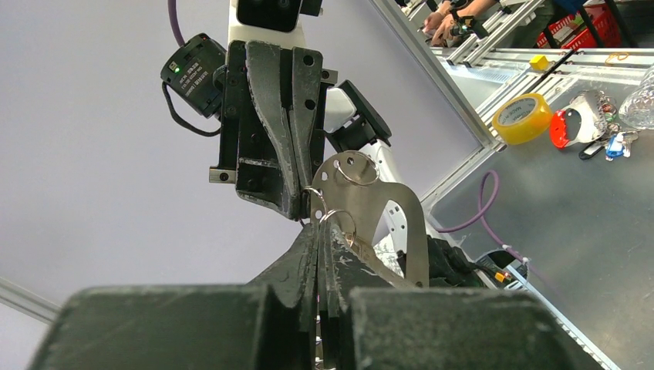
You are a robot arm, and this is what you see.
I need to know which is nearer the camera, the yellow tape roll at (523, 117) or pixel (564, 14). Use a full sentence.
In the depth comparison of the yellow tape roll at (523, 117) and pixel (564, 14), the closer one is the yellow tape roll at (523, 117).

